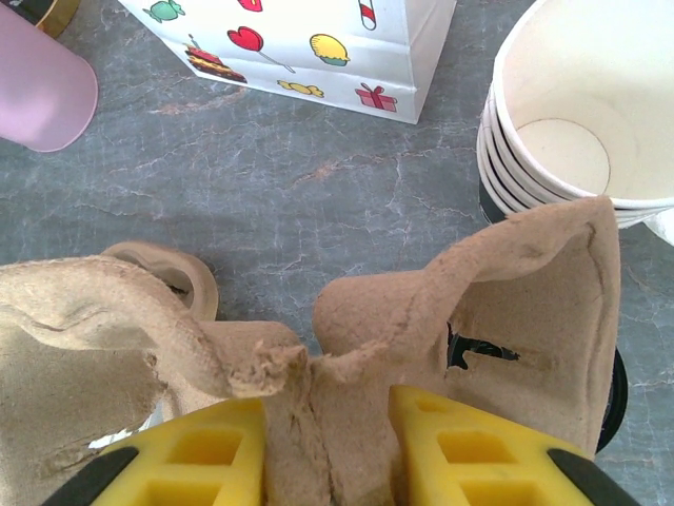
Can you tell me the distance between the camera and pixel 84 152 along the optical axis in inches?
15.75

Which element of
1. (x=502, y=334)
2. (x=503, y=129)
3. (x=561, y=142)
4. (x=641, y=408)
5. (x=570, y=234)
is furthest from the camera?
(x=641, y=408)

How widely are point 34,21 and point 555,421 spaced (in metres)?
0.55

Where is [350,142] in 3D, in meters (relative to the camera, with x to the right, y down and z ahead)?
(0.007, -0.088, 0.341)

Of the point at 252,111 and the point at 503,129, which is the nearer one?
the point at 503,129

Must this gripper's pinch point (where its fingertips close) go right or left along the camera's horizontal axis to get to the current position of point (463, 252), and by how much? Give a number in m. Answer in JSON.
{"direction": "right", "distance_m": 0.021}

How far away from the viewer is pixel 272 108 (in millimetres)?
361

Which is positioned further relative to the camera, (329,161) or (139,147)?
(139,147)

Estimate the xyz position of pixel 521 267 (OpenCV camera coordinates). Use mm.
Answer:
(38, 4, 87)

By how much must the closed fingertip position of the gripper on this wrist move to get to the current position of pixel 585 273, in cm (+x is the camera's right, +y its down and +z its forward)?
(5.9, -2.9, 0.7)

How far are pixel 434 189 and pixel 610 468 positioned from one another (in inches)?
8.88

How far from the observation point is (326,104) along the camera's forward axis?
0.35 meters

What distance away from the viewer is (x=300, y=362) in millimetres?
62

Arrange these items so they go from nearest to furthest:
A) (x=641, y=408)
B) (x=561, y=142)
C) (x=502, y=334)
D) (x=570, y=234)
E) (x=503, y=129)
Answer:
(x=570, y=234), (x=502, y=334), (x=503, y=129), (x=561, y=142), (x=641, y=408)

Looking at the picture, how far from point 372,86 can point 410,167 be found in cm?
7.0

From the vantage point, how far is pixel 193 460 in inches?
2.70

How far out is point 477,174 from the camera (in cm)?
31.5

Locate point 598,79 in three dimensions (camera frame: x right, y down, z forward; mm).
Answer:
(121, -80, 191)

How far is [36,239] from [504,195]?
16.91 inches

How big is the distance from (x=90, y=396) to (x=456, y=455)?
0.09 metres

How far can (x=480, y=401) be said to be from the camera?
0.386 feet

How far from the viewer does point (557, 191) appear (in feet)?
0.47

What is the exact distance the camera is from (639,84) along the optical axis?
179 millimetres

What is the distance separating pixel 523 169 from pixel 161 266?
25.5 centimetres

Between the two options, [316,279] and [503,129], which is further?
[316,279]

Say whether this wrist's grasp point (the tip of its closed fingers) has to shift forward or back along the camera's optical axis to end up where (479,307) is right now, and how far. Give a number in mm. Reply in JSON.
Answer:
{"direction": "forward", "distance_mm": 28}

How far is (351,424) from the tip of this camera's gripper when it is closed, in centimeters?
3.2
